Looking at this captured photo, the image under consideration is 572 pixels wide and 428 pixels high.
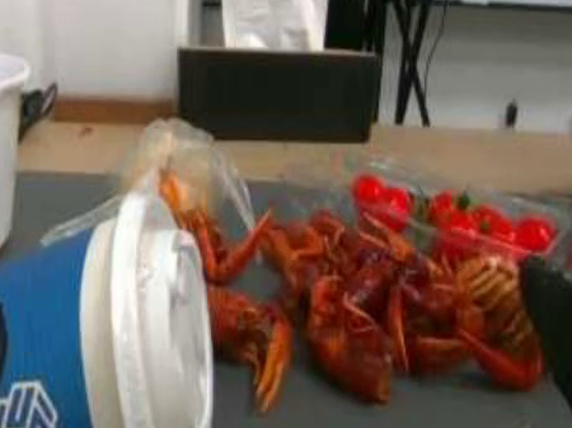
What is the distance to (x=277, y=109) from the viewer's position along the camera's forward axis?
712mm

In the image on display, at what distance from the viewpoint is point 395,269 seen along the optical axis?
368 millimetres

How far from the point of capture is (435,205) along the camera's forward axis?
18.57 inches

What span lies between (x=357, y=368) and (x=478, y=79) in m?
2.734

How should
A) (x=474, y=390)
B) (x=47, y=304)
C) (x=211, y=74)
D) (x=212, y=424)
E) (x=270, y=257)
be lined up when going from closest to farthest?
(x=47, y=304) → (x=212, y=424) → (x=474, y=390) → (x=270, y=257) → (x=211, y=74)

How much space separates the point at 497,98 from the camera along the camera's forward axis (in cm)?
290.5

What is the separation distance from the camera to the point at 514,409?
0.312 m

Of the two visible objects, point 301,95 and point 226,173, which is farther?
point 301,95

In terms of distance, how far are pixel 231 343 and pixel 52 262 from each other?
0.383ft

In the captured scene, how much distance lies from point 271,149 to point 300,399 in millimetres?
413

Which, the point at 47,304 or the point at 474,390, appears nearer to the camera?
the point at 47,304

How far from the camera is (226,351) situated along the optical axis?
318mm

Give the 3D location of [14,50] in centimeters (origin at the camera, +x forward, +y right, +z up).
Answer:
(75.9, -34.7, 15.8)

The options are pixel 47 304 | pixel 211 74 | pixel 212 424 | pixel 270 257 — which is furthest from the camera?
pixel 211 74

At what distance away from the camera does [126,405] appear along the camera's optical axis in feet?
0.631

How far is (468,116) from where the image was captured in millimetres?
2915

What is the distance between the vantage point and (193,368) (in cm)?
23.1

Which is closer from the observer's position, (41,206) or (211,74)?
(41,206)

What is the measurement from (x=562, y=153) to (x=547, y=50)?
7.557 feet

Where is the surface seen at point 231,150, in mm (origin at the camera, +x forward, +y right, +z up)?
(683, -61, 52)

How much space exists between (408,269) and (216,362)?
123mm

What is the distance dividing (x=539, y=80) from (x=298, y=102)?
8.109 ft

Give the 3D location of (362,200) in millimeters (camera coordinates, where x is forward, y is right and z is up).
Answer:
(487, 57, 8)
